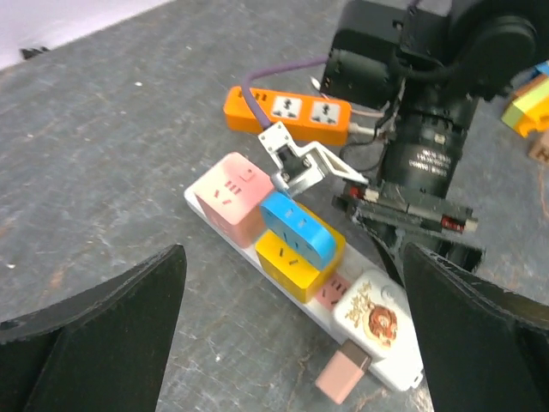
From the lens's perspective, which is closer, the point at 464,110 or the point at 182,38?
the point at 464,110

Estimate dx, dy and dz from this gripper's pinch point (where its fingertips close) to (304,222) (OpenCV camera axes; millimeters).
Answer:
(14, -7, 116)

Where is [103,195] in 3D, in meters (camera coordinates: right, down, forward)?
(-0.207, -0.013, 0.463)

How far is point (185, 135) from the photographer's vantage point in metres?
0.499

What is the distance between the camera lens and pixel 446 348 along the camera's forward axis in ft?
0.340

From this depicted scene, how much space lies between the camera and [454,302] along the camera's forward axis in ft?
0.323

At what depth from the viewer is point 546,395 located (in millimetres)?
62

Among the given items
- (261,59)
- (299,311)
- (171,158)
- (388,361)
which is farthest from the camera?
(261,59)

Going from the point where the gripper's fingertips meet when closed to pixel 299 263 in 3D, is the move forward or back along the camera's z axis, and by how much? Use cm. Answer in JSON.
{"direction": "forward", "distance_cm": 15.8}

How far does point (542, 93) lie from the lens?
456 millimetres

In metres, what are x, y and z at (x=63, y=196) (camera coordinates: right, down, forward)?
(-0.255, -0.011, 0.465)

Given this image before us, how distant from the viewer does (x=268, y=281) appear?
397mm

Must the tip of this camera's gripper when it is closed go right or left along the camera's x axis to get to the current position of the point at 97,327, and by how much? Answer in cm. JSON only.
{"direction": "left", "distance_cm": 4.7}

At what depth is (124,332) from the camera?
9.7cm

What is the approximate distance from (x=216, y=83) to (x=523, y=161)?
426 millimetres

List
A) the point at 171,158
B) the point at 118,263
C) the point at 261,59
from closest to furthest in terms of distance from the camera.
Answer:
the point at 118,263 → the point at 171,158 → the point at 261,59

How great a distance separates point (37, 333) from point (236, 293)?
0.330 m

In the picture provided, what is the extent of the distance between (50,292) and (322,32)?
51.3 centimetres

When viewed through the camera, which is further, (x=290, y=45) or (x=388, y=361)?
(x=290, y=45)

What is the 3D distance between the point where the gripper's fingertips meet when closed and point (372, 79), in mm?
165

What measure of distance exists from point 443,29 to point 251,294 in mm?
294

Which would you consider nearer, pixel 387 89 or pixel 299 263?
pixel 387 89

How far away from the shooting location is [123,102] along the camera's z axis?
53.4 cm

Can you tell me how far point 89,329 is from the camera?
0.081 meters

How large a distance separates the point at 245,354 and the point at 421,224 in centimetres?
21.9

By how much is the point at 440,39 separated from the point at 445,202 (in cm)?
10.9

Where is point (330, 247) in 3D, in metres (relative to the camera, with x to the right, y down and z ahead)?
(0.041, 0.030, 0.266)
